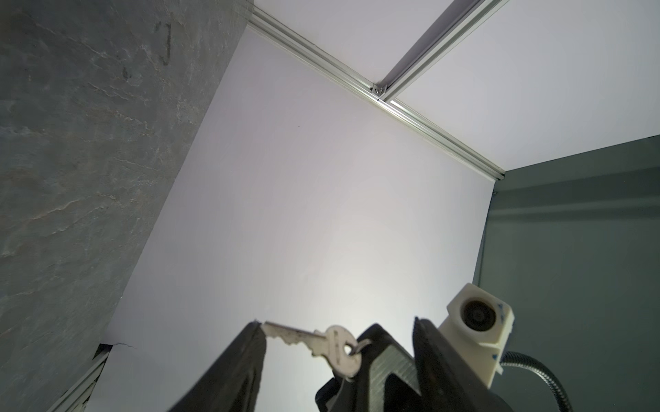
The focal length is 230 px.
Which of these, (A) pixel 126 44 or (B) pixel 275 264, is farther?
(B) pixel 275 264

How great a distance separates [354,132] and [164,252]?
1.730 feet

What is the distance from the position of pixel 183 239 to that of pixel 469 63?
2.349 feet

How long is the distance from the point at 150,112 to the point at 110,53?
93mm

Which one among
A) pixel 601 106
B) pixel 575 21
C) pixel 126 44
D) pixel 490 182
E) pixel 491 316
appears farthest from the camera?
pixel 490 182

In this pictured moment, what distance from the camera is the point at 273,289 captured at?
0.551 metres

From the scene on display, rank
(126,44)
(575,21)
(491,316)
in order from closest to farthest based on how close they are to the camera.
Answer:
(491,316), (126,44), (575,21)

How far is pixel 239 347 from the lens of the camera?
0.079 m

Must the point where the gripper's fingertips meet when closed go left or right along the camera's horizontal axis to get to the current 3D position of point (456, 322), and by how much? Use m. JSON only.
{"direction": "right", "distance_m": 0.088}

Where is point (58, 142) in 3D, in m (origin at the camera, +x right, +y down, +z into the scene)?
(-0.194, -0.040, 0.163)

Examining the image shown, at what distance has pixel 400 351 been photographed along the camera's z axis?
10.0 centimetres

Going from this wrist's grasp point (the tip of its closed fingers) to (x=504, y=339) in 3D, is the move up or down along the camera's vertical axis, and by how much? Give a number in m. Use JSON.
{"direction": "down", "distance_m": 0.032}

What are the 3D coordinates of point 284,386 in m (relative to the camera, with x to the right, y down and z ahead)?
(-0.117, 0.407, 0.550)

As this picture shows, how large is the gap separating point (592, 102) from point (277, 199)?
0.745 meters

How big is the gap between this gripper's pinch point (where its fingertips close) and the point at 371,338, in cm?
2.1

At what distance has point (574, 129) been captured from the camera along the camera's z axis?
601mm

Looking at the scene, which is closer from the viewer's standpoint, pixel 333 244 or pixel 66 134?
pixel 66 134

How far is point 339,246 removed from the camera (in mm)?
624

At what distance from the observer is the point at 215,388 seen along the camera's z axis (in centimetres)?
6.4

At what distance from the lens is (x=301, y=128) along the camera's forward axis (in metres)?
0.603

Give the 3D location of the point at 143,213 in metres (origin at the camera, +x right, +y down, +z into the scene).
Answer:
(-0.285, 0.014, 0.346)

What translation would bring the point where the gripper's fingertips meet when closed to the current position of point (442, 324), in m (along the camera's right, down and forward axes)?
(0.083, 0.035, 0.081)

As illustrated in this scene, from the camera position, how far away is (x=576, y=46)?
1.398ft

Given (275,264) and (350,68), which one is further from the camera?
(350,68)

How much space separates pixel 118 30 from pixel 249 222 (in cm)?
39.5

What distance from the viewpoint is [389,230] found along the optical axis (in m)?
0.688

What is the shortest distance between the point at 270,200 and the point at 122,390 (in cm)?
43.1
